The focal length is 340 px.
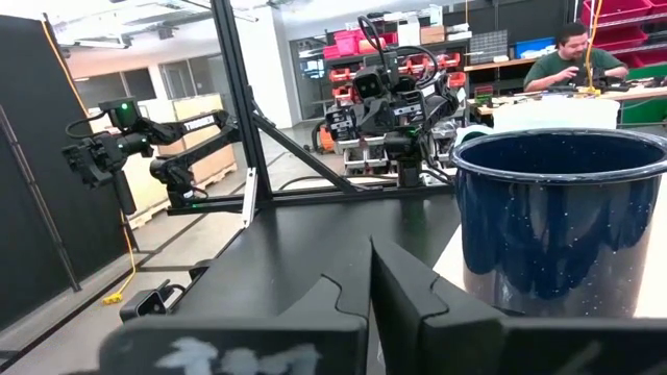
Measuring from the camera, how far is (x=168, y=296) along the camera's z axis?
1.616 ft

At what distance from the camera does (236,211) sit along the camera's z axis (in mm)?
911

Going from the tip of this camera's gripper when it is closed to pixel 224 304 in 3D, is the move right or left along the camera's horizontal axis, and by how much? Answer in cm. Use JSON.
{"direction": "left", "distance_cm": 17.1}

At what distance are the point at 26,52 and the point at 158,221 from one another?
66.58 inches

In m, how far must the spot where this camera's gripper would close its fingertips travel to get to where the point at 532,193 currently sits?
0.085

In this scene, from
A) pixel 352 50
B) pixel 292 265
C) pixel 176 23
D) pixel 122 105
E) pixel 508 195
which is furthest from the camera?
pixel 176 23

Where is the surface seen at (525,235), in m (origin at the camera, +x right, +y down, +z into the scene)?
(0.088, 0.022, 0.155)

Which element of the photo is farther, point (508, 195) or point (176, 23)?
point (176, 23)

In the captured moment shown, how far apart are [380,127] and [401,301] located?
541 millimetres

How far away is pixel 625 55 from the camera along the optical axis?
305.3 cm

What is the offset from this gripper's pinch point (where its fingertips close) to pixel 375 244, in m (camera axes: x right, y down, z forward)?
(0.001, -0.003, -0.015)

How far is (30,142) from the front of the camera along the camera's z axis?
2184 mm

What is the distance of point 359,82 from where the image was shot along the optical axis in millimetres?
603

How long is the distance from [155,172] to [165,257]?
6.590ft

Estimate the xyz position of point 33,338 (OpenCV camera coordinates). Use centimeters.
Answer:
(-174.2, 86.3, 192.2)

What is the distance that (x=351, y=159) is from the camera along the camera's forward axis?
2.267 m

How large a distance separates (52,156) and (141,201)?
0.824 meters

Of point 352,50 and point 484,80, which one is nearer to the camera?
point 352,50

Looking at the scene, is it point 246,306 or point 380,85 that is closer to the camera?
point 246,306

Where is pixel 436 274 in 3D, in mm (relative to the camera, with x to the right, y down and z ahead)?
(22, 19, 74)

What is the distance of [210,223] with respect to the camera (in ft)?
10.193

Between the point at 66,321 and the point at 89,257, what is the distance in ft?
1.708

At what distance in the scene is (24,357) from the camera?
5.917 ft

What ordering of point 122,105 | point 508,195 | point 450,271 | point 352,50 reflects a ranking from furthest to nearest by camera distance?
1. point 352,50
2. point 122,105
3. point 450,271
4. point 508,195

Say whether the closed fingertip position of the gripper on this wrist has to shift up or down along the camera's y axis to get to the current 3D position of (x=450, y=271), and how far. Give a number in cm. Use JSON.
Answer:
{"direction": "down", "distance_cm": 4.0}

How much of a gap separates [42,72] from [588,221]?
3.113 m

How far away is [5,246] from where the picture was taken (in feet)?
6.570
